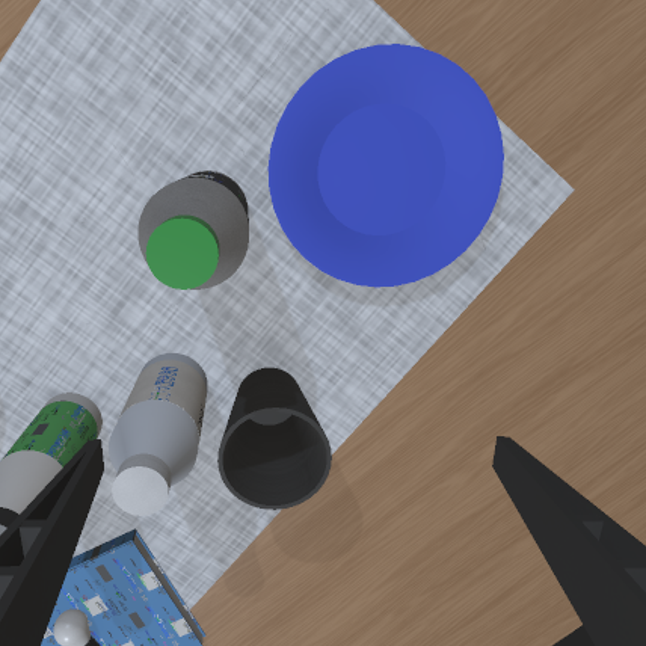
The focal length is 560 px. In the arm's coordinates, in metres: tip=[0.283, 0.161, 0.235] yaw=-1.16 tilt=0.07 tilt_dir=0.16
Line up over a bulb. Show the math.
Bulb: pixel (76, 633)
Going straight down, the gripper lands at: (262, 246)
Offset right in the picture: about -0.151 m
Offset up in the picture: about -0.301 m
Picture right, in the arm's axes = (cos(yaw), sin(yaw)) = (cos(-1.16), sin(-1.16)) = (0.399, -0.917)
Picture up, in the arm's axes = (-sin(yaw), cos(yaw)) = (0.917, 0.399)
Move = offset right * picture right + offset up * picture up = -0.151 * (0.399, -0.917) + (-0.301) * (0.917, 0.399) = (-0.336, 0.018) m
New position = tip + move = (0.283, 0.161) + (-0.336, 0.018) = (-0.053, 0.179) m
Distance to move = sqrt((-0.336)^2 + 0.018^2) = 0.336 m
Lined up already (within 0.02 m)? 0.336 >= 0.02, so no
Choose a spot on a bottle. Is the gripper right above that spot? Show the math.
Bottle: pixel (189, 237)
Going straight down, the gripper lands at: (262, 246)
Offset right in the picture: about -0.036 m
Offset up in the picture: about 0.033 m
Picture right, in the arm's axes = (cos(yaw), sin(yaw)) = (cos(-1.16), sin(-1.16)) = (0.399, -0.917)
Picture up, in the arm's axes = (-sin(yaw), cos(yaw)) = (0.917, 0.399)
Move = offset right * picture right + offset up * picture up = -0.036 * (0.399, -0.917) + 0.033 * (0.917, 0.399) = (0.016, 0.046) m
New position = tip + move = (0.283, 0.161) + (0.016, 0.046) = (0.299, 0.207) m
Distance to move = sqrt(0.016^2 + 0.046^2) = 0.049 m
Lined up (within 0.02 m)? 0.049 >= 0.02, so no
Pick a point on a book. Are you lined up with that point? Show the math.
Book: pixel (124, 607)
Going straight down, the gripper lands at: (262, 246)
Offset right in the picture: about -0.118 m
Offset up in the picture: about -0.300 m
Picture right, in the arm's axes = (cos(yaw), sin(yaw)) = (cos(-1.16), sin(-1.16)) = (0.399, -0.917)
Picture up, in the arm's axes = (-sin(yaw), cos(yaw)) = (0.917, 0.399)
Move = offset right * picture right + offset up * picture up = -0.118 * (0.399, -0.917) + (-0.300) * (0.917, 0.399) = (-0.322, -0.011) m
New position = tip + move = (0.283, 0.161) + (-0.322, -0.011) = (-0.039, 0.150) m
Distance to move = sqrt((-0.322)^2 + (-0.011)^2) = 0.322 m
Lined up (within 0.02 m)? 0.322 >= 0.02, so no
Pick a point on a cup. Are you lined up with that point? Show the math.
Cup: pixel (273, 444)
Going straight down, the gripper lands at: (262, 246)
Offset right in the picture: about 0.006 m
Offset up in the picture: about -0.144 m
Picture right, in the arm's axes = (cos(yaw), sin(yaw)) = (cos(-1.16), sin(-1.16)) = (0.399, -0.917)
Picture up, in the arm's axes = (-sin(yaw), cos(yaw)) = (0.917, 0.399)
Move = offset right * picture right + offset up * picture up = 0.006 * (0.399, -0.917) + (-0.144) * (0.917, 0.399) = (-0.130, -0.063) m
New position = tip + move = (0.283, 0.161) + (-0.130, -0.063) = (0.153, 0.098) m
Distance to move = sqrt((-0.130)^2 + (-0.063)^2) = 0.144 m
Lined up (within 0.02 m)? 0.144 >= 0.02, so no
